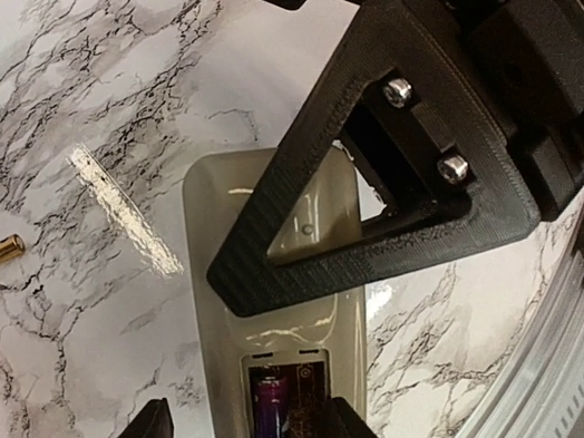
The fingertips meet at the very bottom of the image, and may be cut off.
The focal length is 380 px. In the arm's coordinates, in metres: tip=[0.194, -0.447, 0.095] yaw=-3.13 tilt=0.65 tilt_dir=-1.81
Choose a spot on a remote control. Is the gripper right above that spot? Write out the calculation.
Remote control: at (214, 236)
Where the gripper would land: (243, 411)
Error right in the picture ≈ -0.008 m
Error up in the picture ≈ 0.049 m
Picture right, in the arm's axes = (cos(yaw), sin(yaw)) = (cos(-3.13), sin(-3.13)) = (-1.000, -0.012)
Picture up, in the arm's axes = (-sin(yaw), cos(yaw)) = (0.012, -1.000)
Move = error right * picture right + error up * picture up = -0.008 * (-1.000, -0.012) + 0.049 * (0.012, -1.000) = (0.009, -0.049) m
Target = tip + move = (0.194, -0.447) + (0.009, -0.049) = (0.203, -0.496) m
Distance to move = sqrt(0.009^2 + (-0.049)^2) = 0.050 m
Lined up (within 0.02 m)? 0.050 >= 0.02, so no
